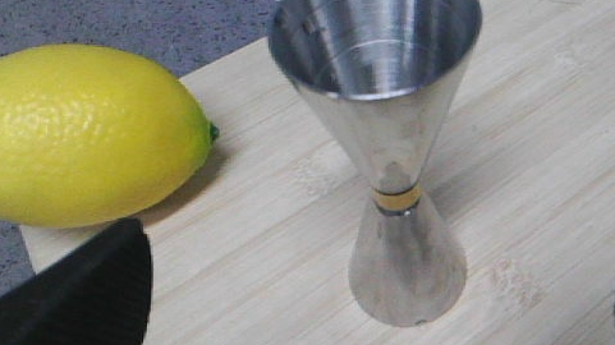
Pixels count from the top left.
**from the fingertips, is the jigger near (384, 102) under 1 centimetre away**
Nope.

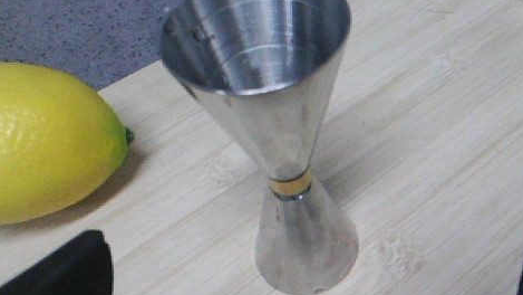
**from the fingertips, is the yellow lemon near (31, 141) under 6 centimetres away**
Nope.

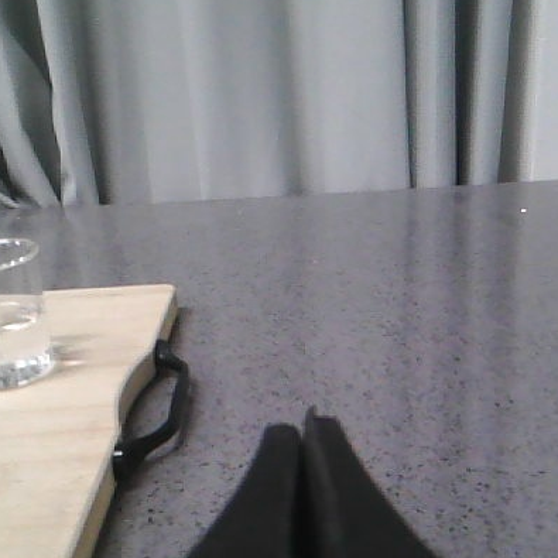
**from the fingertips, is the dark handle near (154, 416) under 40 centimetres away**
Yep.

